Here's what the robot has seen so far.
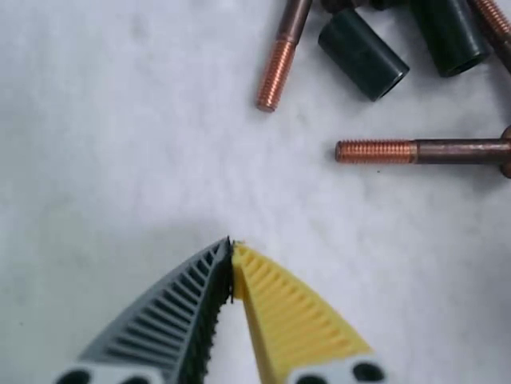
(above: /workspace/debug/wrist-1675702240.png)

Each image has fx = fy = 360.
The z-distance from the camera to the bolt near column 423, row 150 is 13.0 cm.
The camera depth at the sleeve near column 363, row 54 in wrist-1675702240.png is 12.9 cm.
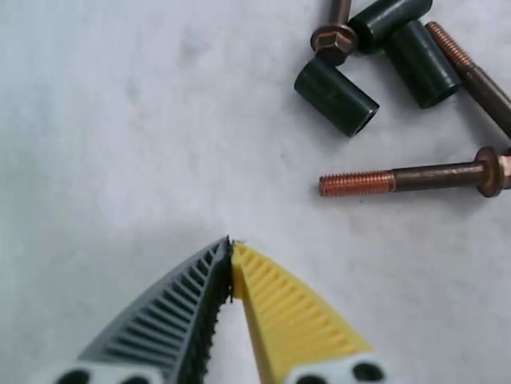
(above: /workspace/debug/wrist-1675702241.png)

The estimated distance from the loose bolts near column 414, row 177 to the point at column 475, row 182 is 2.3 cm.
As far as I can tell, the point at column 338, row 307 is 14.0 cm from the camera.
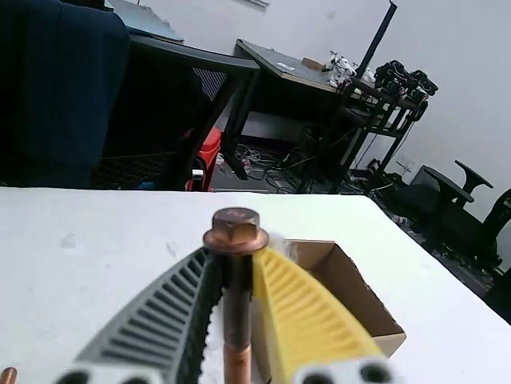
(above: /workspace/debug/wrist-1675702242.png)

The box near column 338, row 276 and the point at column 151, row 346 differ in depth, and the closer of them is the point at column 151, row 346.
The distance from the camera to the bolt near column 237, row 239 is 10.8 cm.
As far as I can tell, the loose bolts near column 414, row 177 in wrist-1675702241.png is 13.8 cm from the camera.
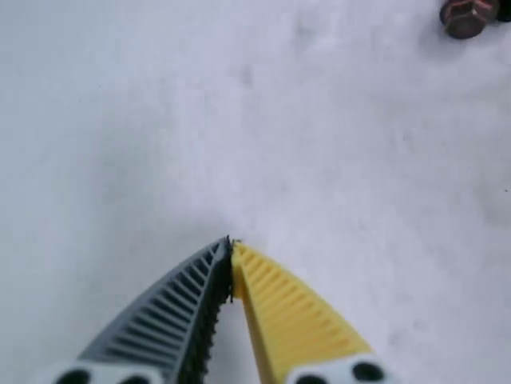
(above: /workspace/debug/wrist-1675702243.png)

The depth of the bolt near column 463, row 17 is 13.6 cm.
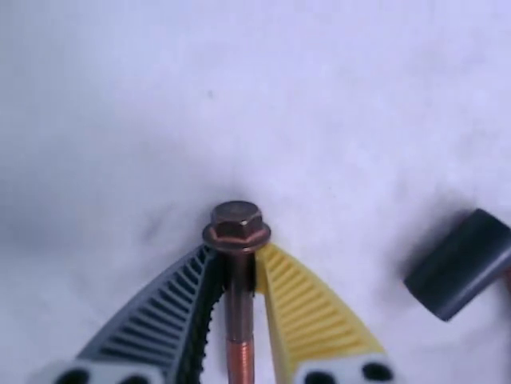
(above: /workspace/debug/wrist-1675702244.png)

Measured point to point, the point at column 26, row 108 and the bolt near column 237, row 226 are 6.6 cm apart.
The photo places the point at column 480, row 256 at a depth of 10.4 cm.
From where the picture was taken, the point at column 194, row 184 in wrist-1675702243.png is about 15.7 cm away.
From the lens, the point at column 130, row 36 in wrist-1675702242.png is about 38.2 cm away.
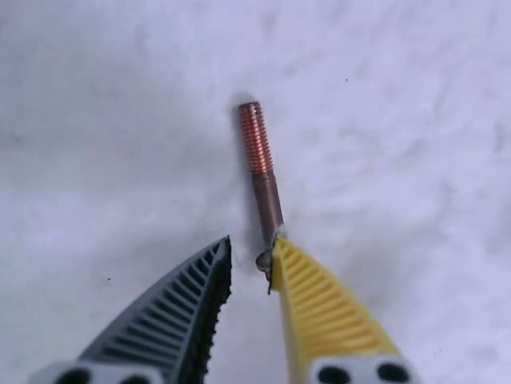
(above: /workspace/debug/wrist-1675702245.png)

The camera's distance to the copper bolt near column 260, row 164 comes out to 13.4 cm.
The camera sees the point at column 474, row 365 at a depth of 18.3 cm.
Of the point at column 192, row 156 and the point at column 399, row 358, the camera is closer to the point at column 399, row 358.
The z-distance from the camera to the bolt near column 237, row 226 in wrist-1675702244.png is 10.4 cm.
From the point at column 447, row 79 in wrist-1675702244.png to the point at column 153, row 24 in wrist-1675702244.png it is 7.8 cm.
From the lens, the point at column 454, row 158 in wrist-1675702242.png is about 188.1 cm away.
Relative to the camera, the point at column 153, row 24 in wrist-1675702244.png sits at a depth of 9.2 cm.
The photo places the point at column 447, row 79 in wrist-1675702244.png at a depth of 9.7 cm.
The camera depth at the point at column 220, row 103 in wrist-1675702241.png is 15.7 cm.
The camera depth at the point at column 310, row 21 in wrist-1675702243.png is 16.0 cm.
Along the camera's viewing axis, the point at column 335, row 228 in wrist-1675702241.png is 14.5 cm out.
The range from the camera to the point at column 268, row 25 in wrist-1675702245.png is 12.2 cm.
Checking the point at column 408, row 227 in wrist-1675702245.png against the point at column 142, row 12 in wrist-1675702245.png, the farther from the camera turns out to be the point at column 408, row 227 in wrist-1675702245.png.
